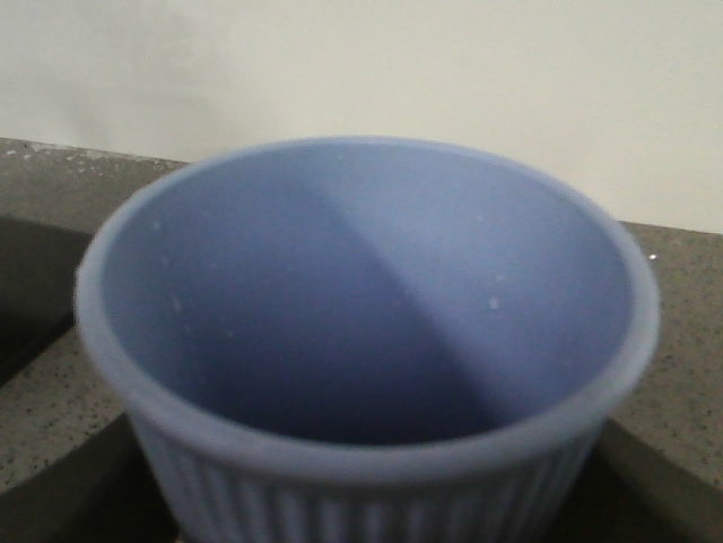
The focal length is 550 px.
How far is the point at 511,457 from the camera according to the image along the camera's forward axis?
0.059 m

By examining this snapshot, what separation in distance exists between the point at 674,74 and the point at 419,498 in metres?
0.277

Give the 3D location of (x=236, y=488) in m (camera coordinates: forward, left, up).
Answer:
(0.060, 0.013, -0.025)

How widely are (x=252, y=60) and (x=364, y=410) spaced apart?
0.260m

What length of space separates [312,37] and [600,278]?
10.72 inches

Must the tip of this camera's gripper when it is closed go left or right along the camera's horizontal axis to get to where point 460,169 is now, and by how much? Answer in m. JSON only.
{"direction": "right", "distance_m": 0.018}

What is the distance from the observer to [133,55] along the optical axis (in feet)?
1.202

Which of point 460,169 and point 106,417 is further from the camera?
point 106,417

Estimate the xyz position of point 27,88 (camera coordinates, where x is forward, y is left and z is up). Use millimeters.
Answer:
(414, 244, 125)

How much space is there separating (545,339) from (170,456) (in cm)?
6.7

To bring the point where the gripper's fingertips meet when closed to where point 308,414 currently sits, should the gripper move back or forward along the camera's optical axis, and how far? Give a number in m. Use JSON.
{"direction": "forward", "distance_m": 0.024}

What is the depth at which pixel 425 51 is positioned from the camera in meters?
0.300

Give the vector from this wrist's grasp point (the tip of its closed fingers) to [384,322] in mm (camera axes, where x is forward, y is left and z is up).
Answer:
(16, -3, 17)

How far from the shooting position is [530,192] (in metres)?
0.102

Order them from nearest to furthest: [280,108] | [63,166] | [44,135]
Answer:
[280,108] → [63,166] → [44,135]

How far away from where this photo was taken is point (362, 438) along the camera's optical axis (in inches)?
5.70

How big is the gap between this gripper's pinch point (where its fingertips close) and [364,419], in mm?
29

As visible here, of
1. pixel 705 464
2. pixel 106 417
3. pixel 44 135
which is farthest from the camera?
pixel 44 135

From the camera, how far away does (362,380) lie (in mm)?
140

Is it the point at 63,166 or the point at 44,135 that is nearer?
the point at 63,166

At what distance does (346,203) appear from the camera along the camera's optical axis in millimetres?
120

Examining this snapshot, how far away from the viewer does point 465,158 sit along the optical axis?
0.364ft

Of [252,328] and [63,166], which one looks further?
[63,166]

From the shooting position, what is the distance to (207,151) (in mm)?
391

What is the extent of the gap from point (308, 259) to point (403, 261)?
0.069ft

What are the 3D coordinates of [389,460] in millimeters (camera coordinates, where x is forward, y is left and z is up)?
(56, -3, -20)

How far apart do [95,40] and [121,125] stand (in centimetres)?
5.9
